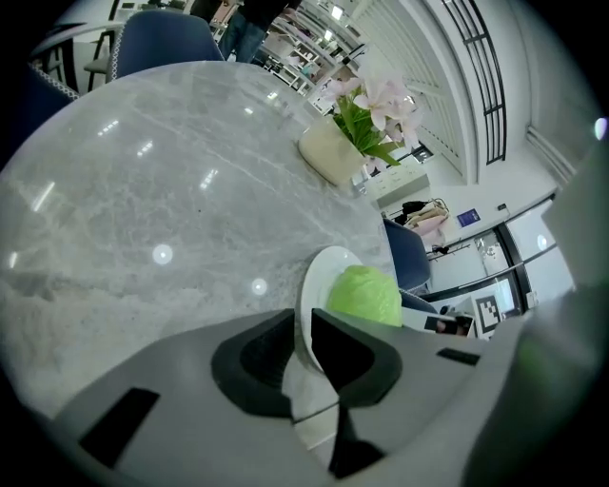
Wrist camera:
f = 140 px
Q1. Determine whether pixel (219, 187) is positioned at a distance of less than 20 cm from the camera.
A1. Yes

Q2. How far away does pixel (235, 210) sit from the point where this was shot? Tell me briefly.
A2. The camera depth at pixel (235, 210) is 11.7 cm.

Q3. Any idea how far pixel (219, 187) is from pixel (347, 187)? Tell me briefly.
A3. Pixel (219, 187) and pixel (347, 187) sit about 29.7 cm from each other.

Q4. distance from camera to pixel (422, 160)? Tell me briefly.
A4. Pixel (422, 160) sits 309.9 cm from the camera.

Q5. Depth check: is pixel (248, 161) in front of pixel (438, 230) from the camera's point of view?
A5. Yes

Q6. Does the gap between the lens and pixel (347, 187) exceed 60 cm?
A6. No

